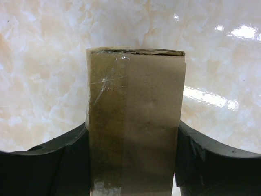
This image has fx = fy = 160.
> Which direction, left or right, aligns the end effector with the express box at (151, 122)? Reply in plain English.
From what I can see, right.
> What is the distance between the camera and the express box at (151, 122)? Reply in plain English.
Around 10 cm.
